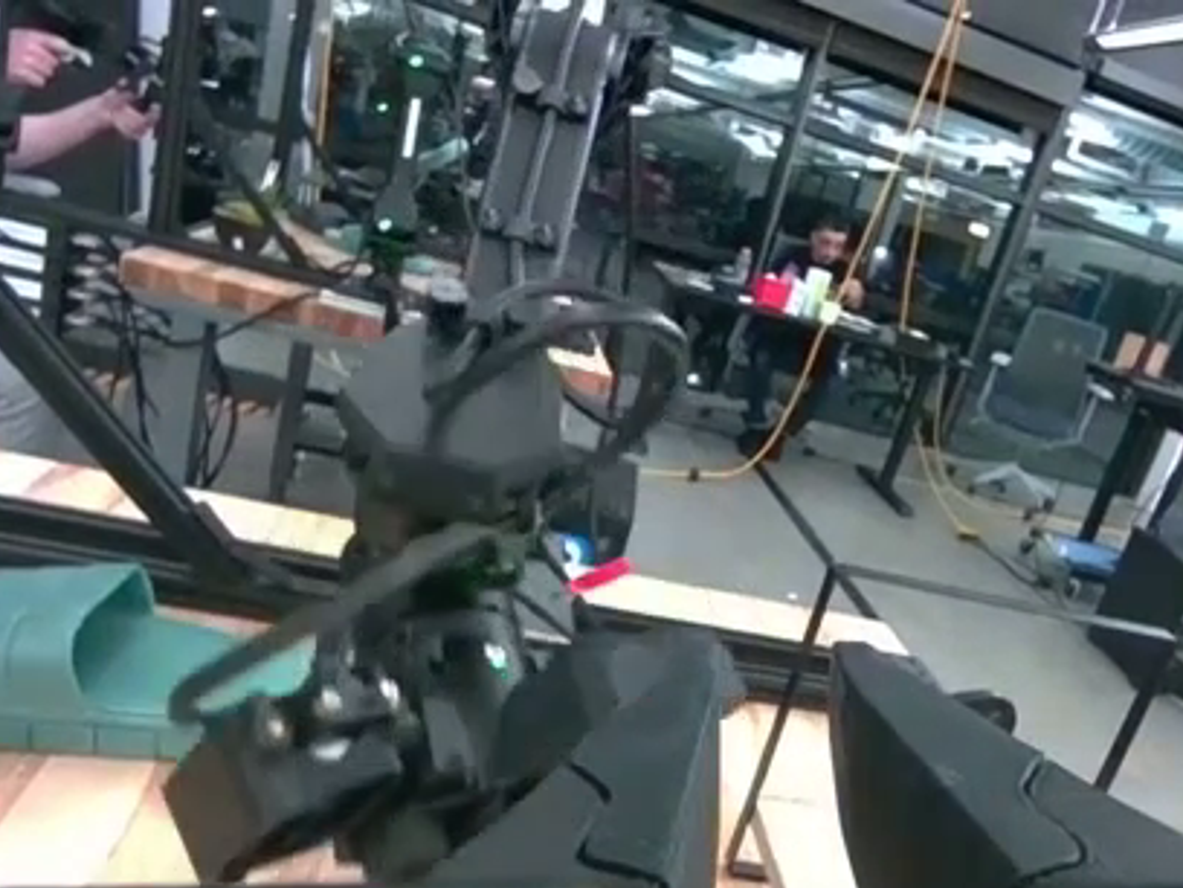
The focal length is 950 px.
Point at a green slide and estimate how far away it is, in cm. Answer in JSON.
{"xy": [30, 657], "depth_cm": 42.7}
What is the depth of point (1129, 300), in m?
4.807
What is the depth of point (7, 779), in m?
0.415
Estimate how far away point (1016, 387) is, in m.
4.633
